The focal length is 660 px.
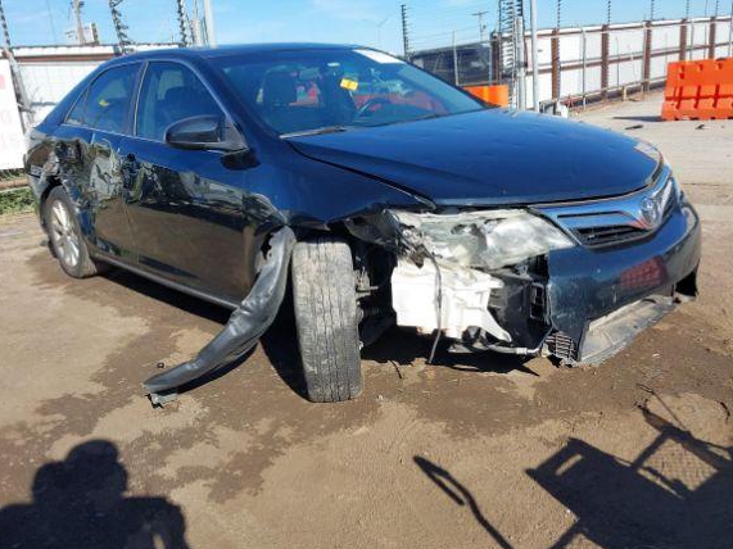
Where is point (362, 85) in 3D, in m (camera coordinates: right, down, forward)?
(-0.02, -1.13, 3.89)

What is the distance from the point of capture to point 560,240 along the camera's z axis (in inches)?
103

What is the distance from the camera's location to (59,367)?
12.5 feet

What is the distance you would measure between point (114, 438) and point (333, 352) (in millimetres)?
1086

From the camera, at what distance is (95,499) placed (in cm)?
255

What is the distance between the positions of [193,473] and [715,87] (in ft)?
43.4

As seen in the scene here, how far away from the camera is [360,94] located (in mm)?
3802

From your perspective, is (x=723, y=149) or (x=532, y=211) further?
(x=723, y=149)

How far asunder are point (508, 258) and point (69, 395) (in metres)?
2.39

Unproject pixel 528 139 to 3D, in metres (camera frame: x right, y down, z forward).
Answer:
(0.77, -0.65, 3.14)

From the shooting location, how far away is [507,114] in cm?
384

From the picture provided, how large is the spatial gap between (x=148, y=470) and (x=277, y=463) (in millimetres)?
542

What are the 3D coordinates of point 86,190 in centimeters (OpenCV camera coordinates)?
(-195, -59, 453)

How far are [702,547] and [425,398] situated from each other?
133 cm

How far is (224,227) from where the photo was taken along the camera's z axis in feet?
10.7

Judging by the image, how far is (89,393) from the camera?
3.45 meters

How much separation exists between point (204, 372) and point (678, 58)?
2475 centimetres

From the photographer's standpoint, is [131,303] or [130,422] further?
[131,303]

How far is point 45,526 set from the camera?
2423mm

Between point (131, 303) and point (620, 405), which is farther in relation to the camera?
point (131, 303)

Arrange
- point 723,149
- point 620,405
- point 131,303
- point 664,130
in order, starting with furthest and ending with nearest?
point 664,130, point 723,149, point 131,303, point 620,405

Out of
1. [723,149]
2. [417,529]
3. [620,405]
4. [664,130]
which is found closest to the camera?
[417,529]

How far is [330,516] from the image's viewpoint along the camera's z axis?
2403 mm
